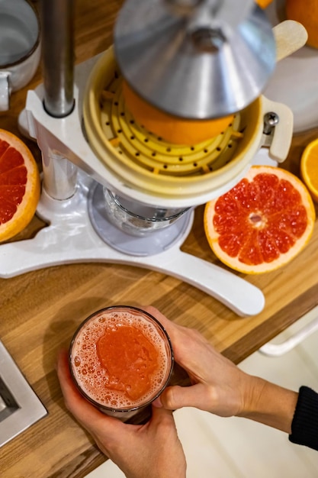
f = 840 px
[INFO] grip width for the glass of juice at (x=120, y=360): 8.8 cm
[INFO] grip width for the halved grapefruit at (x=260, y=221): 10.6 cm
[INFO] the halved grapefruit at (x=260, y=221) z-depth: 79.6 cm
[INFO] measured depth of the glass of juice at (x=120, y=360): 71.3 cm
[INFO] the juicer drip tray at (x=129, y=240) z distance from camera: 77.7 cm
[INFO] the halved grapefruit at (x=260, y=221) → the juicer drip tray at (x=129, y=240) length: 12.7 cm
